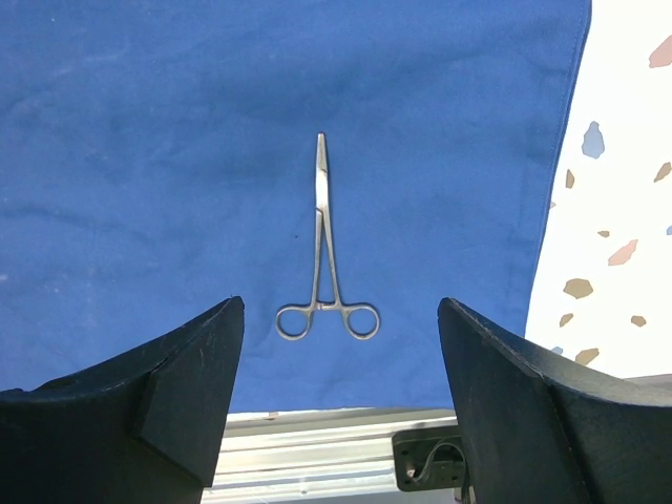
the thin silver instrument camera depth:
0.244 m
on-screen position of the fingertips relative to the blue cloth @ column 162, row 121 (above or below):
below
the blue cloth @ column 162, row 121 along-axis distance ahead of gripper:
0.108 m
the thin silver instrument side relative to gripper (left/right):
left
